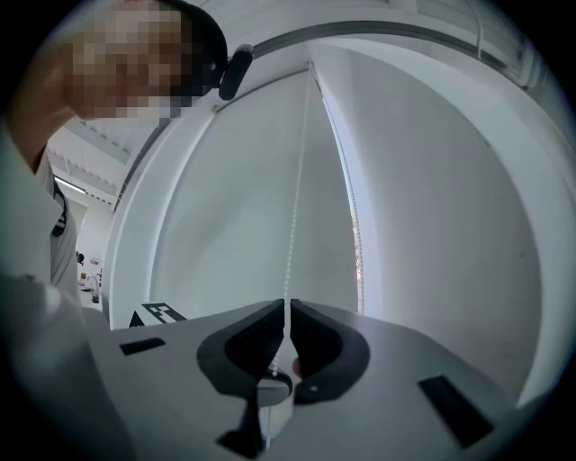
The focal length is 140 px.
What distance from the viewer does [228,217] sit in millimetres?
311

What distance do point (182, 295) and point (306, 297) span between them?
13.62 inches

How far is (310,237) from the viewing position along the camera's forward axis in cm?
22.4

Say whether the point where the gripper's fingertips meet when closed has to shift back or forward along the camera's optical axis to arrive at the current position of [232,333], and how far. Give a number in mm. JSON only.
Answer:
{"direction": "back", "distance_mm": 51}

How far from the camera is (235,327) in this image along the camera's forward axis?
6.1 centimetres

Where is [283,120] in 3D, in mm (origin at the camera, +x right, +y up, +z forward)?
(-10, 362, 364)

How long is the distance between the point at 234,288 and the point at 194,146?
2.774ft

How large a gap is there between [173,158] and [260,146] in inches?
22.41

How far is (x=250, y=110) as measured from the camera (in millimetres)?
498

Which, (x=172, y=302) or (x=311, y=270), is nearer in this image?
(x=311, y=270)

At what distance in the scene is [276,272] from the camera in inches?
8.93

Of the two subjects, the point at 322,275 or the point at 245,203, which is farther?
the point at 245,203

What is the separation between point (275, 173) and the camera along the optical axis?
297mm

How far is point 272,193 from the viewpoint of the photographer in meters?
0.282

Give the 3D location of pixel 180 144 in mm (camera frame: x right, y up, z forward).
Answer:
(-598, 494, 564)

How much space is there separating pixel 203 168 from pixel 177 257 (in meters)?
0.346

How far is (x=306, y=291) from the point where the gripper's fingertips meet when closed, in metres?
0.108

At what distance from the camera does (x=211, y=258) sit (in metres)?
0.292

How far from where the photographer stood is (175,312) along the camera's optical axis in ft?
0.963

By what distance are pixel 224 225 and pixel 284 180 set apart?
176mm

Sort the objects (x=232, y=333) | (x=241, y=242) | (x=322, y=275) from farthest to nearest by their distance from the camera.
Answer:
1. (x=241, y=242)
2. (x=322, y=275)
3. (x=232, y=333)

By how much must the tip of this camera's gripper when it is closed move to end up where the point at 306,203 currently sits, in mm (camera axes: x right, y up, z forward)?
(43, 107, 139)

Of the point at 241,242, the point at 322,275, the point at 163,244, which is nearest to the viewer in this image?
the point at 322,275

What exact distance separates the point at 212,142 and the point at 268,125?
32.0 centimetres

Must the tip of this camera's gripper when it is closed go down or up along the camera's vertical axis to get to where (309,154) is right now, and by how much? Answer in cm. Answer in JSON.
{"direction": "up", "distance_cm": 22.9}

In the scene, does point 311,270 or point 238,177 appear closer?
point 311,270

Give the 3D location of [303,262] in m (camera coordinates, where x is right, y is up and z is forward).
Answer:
(0.027, -0.049, 0.215)
